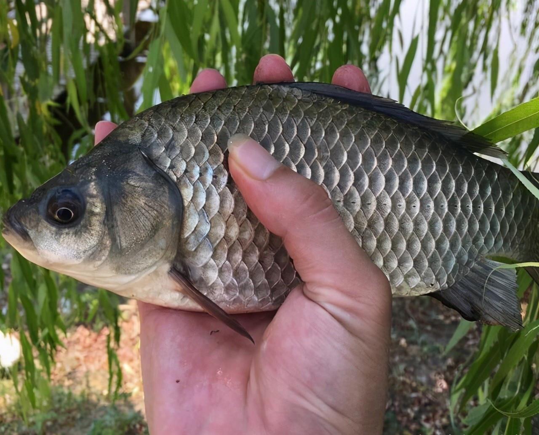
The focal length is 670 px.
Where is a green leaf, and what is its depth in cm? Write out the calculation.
Location: (407, 67)
Edge pixels: (400, 100), (416, 35)
Size in pixels = √((416 - 400)² + (100 - 35)²) = 67 px
True size ≈ 4.8 cm
Depth = focal length · true size / size in pixels = 670 · 4.8 / 67 = 48.0 cm
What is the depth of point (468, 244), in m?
0.416
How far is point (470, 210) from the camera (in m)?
0.412
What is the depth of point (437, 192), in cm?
40.6
